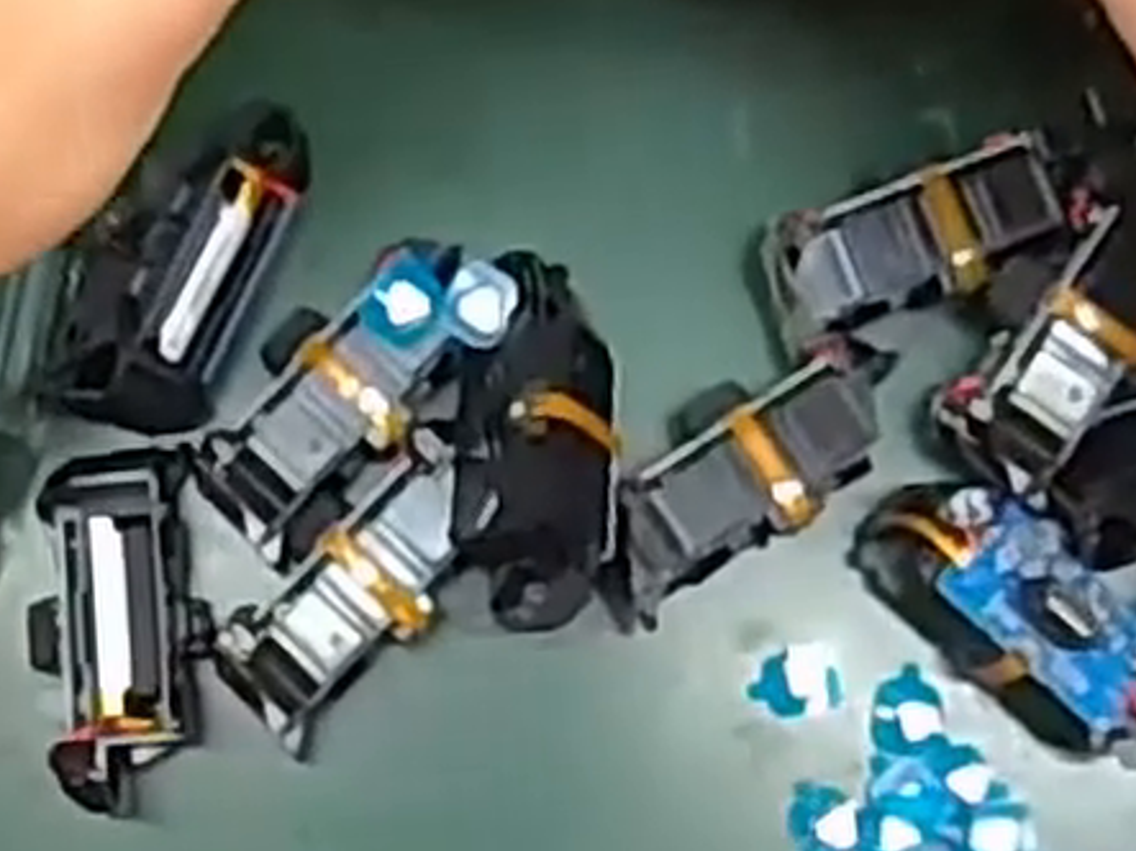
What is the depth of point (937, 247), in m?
0.304
